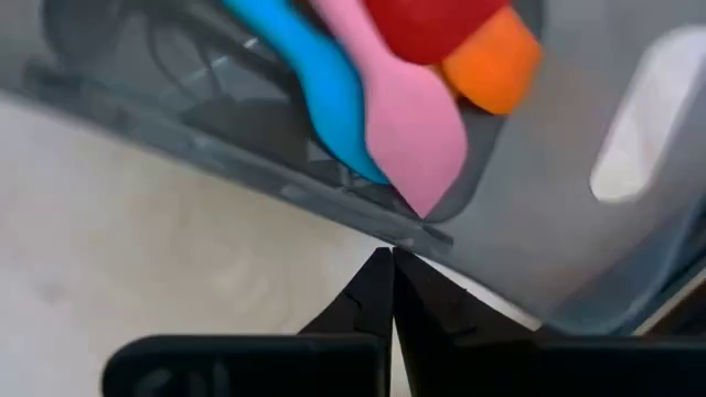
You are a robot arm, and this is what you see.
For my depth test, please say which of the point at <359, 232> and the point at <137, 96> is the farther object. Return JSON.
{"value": "point at <359, 232>"}
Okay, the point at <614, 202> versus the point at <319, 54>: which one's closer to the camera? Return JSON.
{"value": "point at <319, 54>"}
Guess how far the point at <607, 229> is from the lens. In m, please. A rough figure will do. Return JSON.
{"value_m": 0.19}
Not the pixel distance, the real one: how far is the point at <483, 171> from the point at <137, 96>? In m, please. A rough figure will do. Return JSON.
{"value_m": 0.15}
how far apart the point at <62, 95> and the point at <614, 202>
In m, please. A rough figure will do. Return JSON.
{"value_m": 0.25}
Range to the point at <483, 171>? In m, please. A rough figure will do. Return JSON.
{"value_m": 0.17}
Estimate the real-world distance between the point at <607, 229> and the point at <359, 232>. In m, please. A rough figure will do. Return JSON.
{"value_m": 0.14}
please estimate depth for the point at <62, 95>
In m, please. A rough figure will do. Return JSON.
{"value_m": 0.12}
